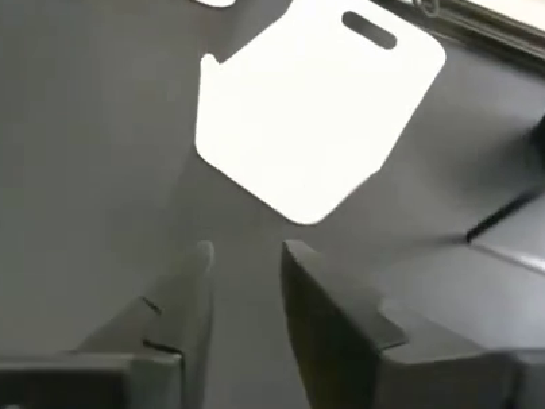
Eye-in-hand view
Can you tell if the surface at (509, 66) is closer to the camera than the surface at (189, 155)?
nope
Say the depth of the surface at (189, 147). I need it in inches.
13.9 inches
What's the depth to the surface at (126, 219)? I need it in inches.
11.8 inches
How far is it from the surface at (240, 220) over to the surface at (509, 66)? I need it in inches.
17.3 inches
